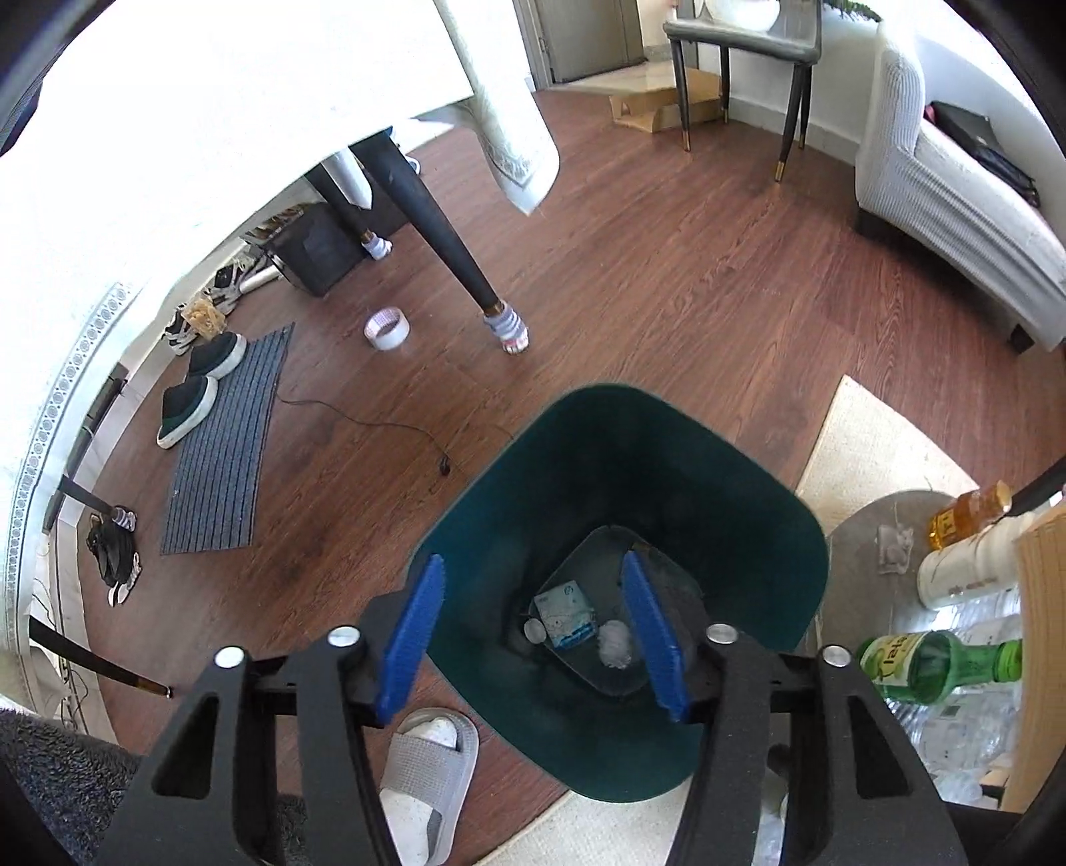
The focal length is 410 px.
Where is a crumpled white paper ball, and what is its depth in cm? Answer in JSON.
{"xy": [613, 643], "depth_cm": 44.0}
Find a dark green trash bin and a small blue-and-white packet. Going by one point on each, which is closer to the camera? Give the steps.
Dark green trash bin: at (745, 480), depth ≈ 24.3 cm
Small blue-and-white packet: at (565, 612), depth ≈ 45.1 cm
Comparison: 24.3 < 45.1
Closer to the camera: dark green trash bin
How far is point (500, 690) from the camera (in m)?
0.256
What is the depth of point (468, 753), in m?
0.392
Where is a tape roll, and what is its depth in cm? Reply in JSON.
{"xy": [386, 327], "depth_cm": 73.7}
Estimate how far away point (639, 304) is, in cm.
66.4
